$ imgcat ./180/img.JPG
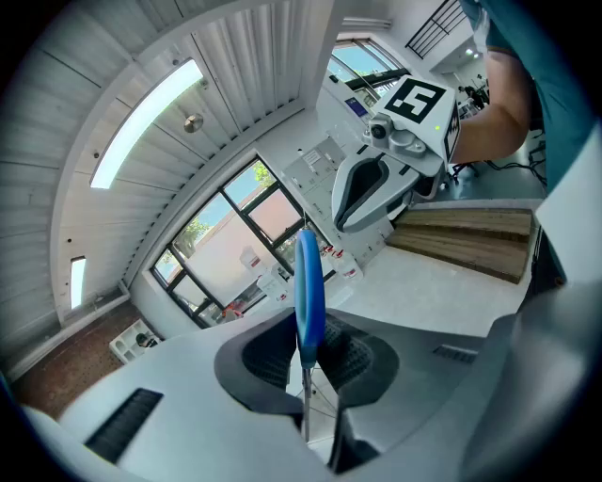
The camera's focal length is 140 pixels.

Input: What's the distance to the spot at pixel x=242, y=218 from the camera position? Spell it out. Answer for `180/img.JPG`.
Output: three hundred one centimetres
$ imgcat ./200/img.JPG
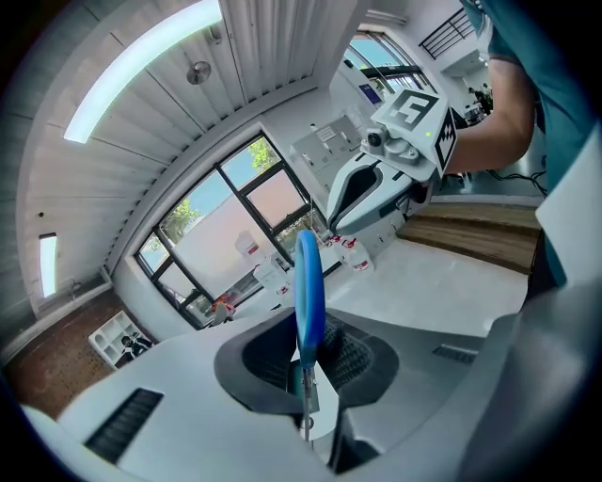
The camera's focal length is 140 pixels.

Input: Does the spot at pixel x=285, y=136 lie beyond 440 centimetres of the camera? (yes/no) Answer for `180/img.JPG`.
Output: no
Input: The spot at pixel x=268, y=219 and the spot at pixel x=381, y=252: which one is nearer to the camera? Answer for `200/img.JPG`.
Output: the spot at pixel x=381, y=252
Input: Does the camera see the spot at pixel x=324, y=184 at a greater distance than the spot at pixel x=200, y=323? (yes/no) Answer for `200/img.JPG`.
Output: no
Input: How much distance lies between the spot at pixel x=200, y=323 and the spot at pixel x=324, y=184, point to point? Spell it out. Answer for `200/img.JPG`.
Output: four hundred thirty-seven centimetres
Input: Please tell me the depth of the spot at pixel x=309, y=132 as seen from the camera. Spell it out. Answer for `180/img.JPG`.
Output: two hundred sixty-three centimetres
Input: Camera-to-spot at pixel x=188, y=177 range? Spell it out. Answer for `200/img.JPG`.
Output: two hundred seven centimetres
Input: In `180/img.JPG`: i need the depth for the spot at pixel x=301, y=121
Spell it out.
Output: two hundred fifty-nine centimetres
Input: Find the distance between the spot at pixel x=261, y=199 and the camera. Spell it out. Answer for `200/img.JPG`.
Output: two hundred seventy-five centimetres
